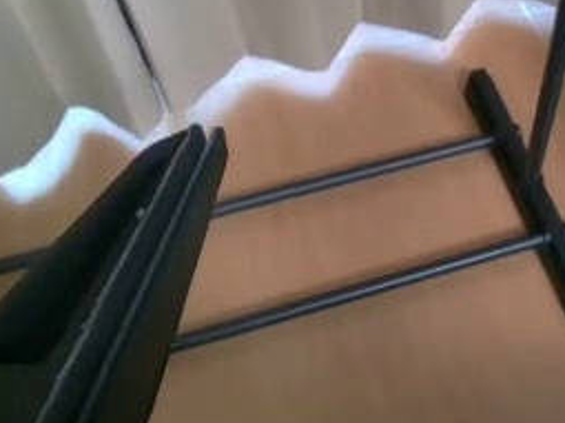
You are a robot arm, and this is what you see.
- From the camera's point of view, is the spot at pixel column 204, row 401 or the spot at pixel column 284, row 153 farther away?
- the spot at pixel column 284, row 153
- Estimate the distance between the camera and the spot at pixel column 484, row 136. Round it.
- roughly 97cm
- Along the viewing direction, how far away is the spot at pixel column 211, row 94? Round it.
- roughly 111cm
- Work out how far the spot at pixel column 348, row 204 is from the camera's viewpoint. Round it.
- roughly 97cm
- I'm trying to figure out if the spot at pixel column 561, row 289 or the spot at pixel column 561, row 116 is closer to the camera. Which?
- the spot at pixel column 561, row 289
